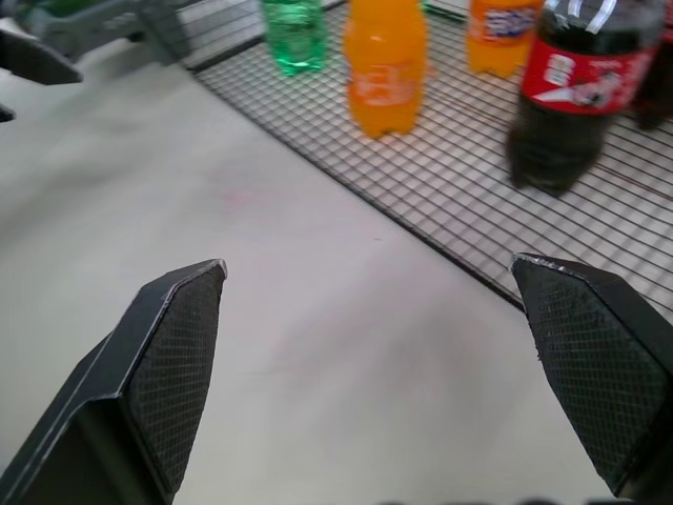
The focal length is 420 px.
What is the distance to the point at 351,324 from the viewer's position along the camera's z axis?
23.2 cm

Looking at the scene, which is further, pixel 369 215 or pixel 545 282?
pixel 369 215

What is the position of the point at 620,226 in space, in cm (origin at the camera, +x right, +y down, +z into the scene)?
(18.4, -1.7, 25.9)

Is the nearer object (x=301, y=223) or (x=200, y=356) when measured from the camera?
(x=200, y=356)

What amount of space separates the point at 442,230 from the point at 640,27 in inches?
5.57

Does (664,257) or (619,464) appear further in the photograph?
(664,257)

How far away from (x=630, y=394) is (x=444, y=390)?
14.7 centimetres

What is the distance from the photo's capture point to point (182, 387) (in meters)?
0.072

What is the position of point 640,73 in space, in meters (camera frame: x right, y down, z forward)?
(0.162, -0.094, 0.213)

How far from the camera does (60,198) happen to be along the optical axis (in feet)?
1.072

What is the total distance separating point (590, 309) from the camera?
73 mm

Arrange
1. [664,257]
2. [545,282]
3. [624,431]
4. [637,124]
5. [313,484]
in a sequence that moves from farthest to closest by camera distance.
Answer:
[637,124] > [664,257] > [313,484] > [545,282] > [624,431]

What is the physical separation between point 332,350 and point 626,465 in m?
0.166

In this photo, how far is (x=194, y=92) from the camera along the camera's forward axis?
1.342 feet

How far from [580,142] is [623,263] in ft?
0.249

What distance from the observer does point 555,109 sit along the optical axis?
9.00 inches

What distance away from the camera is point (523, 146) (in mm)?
264

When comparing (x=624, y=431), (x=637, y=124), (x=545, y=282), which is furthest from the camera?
(x=637, y=124)

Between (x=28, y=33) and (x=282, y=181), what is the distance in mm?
303

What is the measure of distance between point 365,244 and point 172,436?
0.688 feet

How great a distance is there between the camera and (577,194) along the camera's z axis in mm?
279

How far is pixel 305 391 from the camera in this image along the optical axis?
0.211 metres

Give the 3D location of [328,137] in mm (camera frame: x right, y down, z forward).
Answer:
(-1, -96, 344)
